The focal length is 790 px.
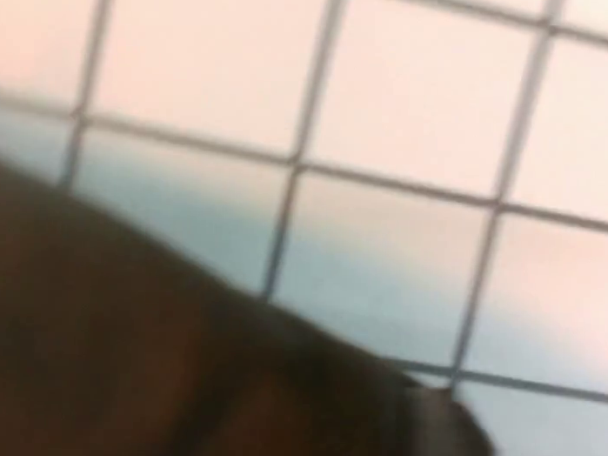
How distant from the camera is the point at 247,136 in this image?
0.17m

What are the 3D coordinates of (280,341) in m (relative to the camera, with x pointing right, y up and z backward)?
(-0.005, -0.024, -0.166)

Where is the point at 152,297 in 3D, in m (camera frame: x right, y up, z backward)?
(-0.031, -0.014, -0.160)

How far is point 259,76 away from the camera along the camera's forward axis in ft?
0.54

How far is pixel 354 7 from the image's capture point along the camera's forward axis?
165mm

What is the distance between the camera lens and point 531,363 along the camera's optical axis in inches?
7.13

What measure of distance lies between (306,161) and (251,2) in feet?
0.11

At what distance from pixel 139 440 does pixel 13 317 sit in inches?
1.41

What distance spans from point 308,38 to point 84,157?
0.05 metres

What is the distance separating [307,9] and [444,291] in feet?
0.22

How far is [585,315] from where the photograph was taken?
0.18m

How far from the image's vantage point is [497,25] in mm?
170

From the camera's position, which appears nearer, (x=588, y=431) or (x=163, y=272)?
(x=163, y=272)

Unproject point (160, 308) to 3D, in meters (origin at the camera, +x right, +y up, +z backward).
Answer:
(-0.029, -0.016, -0.160)

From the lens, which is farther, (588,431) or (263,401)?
(588,431)

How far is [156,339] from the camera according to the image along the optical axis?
0.16 m

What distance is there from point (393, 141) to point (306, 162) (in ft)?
0.06

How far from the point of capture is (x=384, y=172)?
0.558ft

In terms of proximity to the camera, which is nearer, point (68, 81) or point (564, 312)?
point (68, 81)

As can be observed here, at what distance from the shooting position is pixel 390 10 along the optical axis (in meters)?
0.17

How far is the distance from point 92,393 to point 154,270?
28 mm
